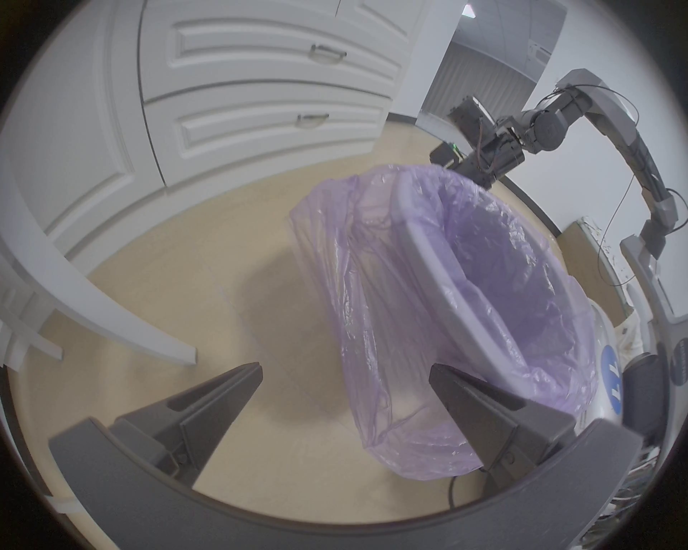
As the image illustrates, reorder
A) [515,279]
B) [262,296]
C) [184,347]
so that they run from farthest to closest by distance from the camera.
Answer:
[262,296] > [184,347] > [515,279]

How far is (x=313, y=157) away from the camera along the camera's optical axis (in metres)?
0.549

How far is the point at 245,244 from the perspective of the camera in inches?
13.56

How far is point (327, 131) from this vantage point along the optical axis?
1.619 ft

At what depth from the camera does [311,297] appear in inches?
12.61

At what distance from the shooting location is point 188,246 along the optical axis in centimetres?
30.6

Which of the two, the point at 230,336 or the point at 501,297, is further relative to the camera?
the point at 230,336

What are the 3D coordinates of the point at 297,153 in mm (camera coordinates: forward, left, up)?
(490, 139, 371)

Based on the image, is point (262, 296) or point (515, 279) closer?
point (515, 279)

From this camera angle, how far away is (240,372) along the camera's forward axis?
7.7 centimetres

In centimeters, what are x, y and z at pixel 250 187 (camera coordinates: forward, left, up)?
(44.0, 25.1, 23.8)

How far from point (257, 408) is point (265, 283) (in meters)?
0.199

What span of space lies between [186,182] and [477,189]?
20.65 inches

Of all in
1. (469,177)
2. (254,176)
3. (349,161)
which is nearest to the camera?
(469,177)

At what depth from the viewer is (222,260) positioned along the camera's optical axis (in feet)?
1.027

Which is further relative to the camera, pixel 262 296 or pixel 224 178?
pixel 224 178

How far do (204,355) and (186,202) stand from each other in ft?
1.158

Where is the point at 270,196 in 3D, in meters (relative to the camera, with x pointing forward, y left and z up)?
(0.437, 0.189, 0.204)

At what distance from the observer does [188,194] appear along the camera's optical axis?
32.8cm

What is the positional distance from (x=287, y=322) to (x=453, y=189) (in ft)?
0.944

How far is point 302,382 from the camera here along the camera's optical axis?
0.800ft

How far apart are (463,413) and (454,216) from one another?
18.5cm

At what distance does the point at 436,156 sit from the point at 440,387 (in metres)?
0.309
